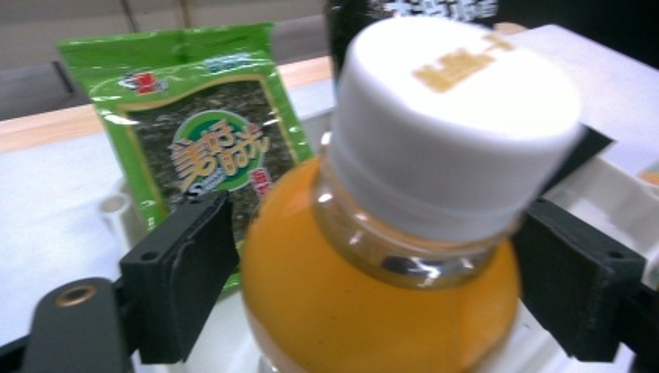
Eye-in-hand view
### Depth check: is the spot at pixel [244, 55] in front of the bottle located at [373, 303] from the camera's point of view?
nope

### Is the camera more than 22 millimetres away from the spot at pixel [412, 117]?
yep

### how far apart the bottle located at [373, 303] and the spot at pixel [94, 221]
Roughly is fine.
221 millimetres

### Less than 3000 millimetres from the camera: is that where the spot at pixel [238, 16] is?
yep

